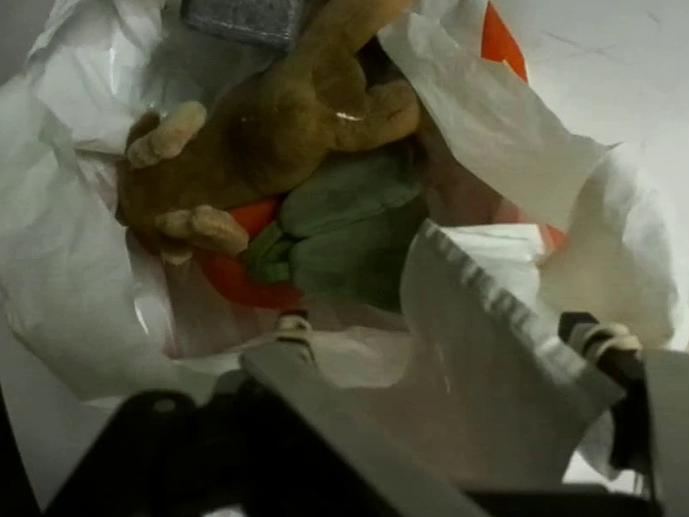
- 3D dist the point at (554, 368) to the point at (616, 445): 2.0 centimetres
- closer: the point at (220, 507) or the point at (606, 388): The point at (220, 507)
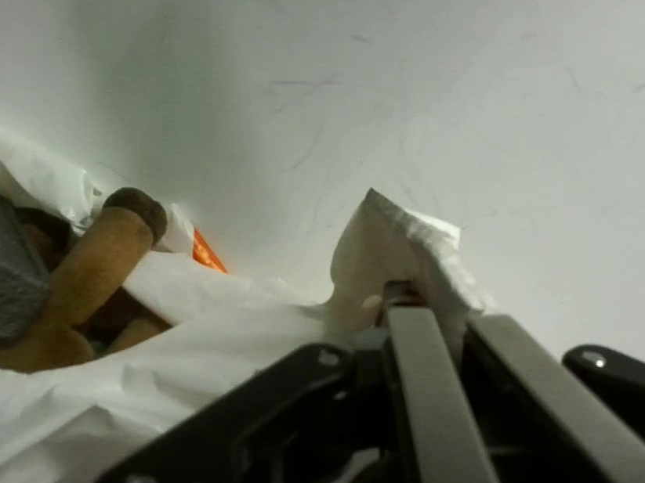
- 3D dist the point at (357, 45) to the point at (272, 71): 4.4 centimetres
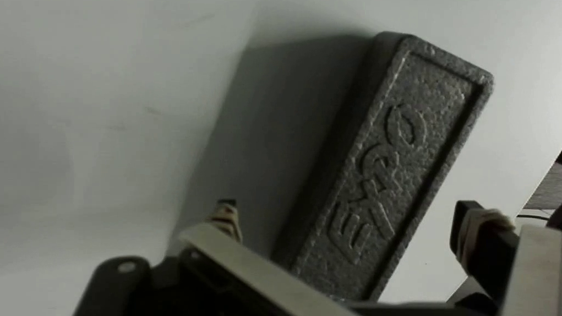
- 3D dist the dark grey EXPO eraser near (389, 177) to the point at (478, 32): 8.5 centimetres
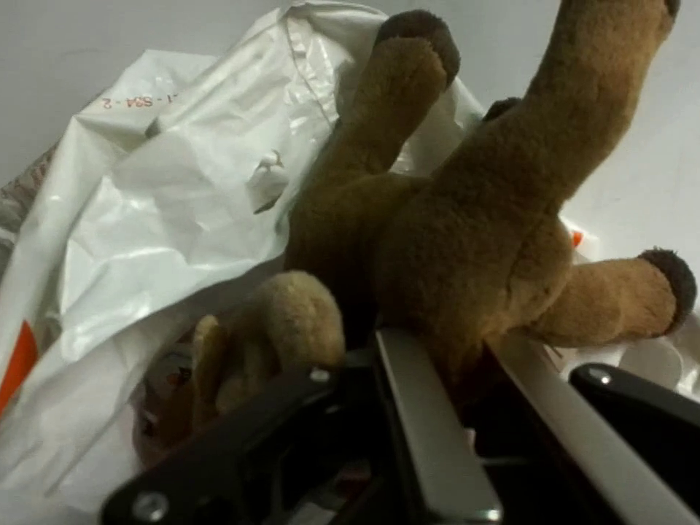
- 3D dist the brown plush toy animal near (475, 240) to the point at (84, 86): 23.1 centimetres
